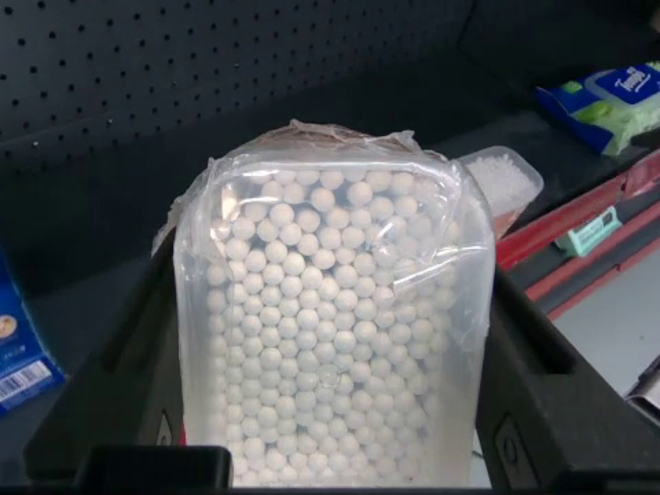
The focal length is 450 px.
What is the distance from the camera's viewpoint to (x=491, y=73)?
688mm

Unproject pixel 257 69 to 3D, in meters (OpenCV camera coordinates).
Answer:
(-0.085, -0.207, 0.524)

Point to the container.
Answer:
(334, 316)

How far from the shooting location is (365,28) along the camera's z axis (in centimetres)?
57.8

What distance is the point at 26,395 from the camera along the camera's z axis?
300 mm

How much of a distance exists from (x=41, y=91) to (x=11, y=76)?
2.7cm

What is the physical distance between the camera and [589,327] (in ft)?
5.181

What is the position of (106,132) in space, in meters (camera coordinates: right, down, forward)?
(-0.237, -0.122, 0.461)

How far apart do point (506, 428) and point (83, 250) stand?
1.313ft

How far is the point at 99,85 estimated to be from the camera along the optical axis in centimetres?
42.4

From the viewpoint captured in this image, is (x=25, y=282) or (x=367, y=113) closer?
(x=25, y=282)

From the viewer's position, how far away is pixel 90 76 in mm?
413

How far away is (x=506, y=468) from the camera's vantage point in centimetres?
9.7

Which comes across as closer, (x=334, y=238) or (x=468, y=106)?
(x=334, y=238)

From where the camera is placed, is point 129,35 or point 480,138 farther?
point 480,138

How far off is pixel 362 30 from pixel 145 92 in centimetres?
28.3

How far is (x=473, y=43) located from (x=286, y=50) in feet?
1.079

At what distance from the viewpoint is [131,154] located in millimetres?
476
